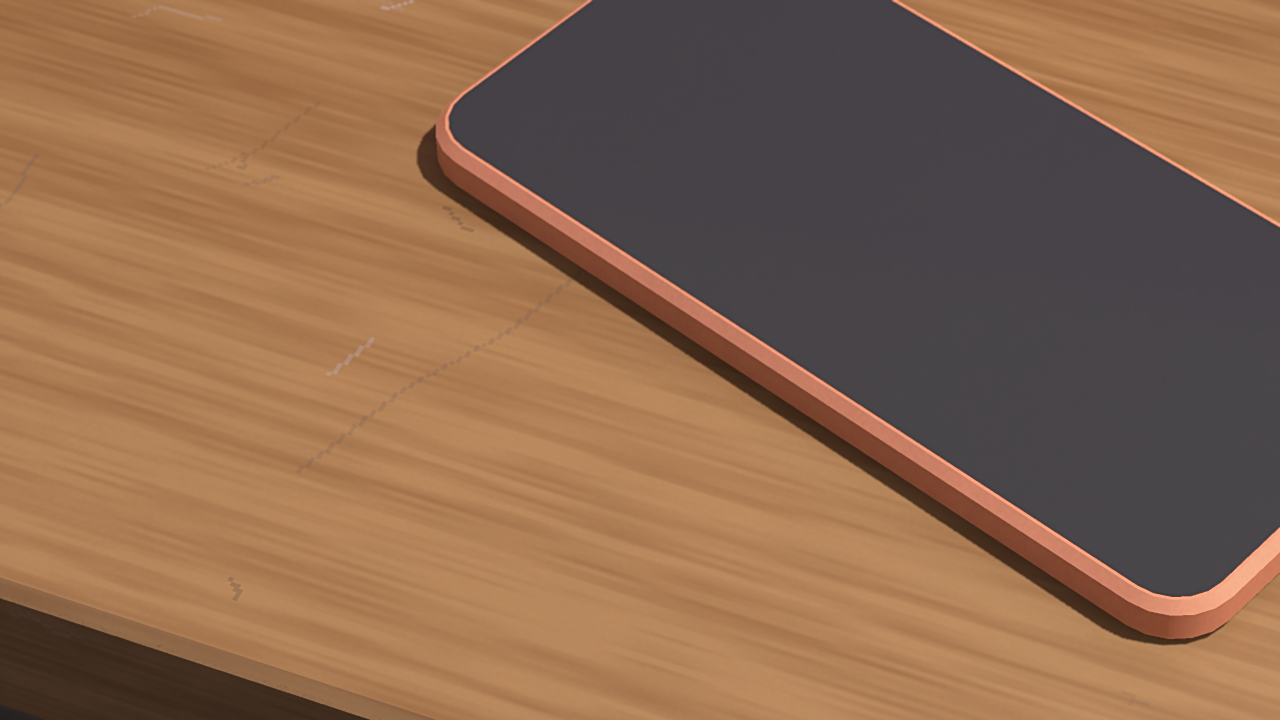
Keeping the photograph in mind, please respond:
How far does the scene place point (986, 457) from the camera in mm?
569

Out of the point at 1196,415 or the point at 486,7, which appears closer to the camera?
the point at 1196,415

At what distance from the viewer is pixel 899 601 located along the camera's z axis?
22.13 inches

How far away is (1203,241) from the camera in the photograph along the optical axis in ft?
1.957

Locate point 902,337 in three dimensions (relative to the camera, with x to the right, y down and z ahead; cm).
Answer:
(3.8, -0.3, 58.5)

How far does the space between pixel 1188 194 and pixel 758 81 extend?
68 millimetres

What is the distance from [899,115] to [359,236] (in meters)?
0.084

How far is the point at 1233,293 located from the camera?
589 mm

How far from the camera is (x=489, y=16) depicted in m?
0.645

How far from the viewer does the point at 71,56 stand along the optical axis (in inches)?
25.23

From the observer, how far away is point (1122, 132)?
2.014 feet

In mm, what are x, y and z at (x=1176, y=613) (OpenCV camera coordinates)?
(73, 34, 551)

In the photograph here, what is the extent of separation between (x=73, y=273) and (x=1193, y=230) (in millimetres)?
167

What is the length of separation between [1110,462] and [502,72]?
0.119 metres

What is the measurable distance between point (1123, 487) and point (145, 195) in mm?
158

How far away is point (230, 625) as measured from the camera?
0.562 m

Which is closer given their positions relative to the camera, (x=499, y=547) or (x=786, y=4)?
(x=499, y=547)

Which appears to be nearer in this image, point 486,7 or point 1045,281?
point 1045,281

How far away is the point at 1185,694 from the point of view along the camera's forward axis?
0.550m

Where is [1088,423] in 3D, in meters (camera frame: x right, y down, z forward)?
(0.063, 0.009, 0.573)

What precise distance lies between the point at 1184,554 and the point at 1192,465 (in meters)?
0.016
